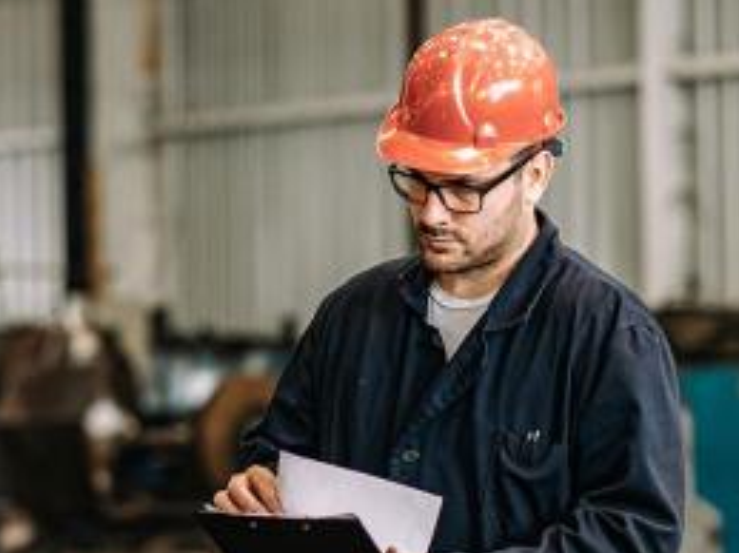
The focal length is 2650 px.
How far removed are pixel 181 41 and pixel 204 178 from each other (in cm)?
83

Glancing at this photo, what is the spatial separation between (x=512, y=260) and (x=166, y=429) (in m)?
8.79

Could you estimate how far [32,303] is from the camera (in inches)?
637

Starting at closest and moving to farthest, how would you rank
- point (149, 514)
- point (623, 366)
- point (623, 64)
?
point (623, 366)
point (149, 514)
point (623, 64)

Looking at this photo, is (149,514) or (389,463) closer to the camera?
(389,463)

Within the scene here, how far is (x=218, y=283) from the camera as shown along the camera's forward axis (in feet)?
50.8

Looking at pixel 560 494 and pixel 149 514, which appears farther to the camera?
pixel 149 514

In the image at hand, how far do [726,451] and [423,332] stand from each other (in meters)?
7.60

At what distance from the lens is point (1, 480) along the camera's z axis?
42.8 feet

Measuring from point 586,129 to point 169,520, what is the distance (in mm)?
3521

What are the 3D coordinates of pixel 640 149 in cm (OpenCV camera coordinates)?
(135, -63, 1335)

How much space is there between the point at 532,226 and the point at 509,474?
1.05 feet

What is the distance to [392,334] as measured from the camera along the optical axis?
130 inches

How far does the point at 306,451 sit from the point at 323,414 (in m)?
0.07

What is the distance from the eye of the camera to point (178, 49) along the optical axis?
15675 mm

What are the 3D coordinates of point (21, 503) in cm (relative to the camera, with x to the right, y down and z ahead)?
(-160, 105, 1213)

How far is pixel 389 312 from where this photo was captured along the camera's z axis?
332 cm

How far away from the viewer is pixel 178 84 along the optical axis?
15.7 metres

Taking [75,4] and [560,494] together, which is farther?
[75,4]

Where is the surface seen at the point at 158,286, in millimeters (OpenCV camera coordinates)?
(-1250, 58, 15661)

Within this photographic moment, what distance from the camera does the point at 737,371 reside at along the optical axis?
35.4 feet

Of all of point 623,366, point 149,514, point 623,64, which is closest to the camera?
point 623,366

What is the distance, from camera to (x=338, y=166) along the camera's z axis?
48.6 feet
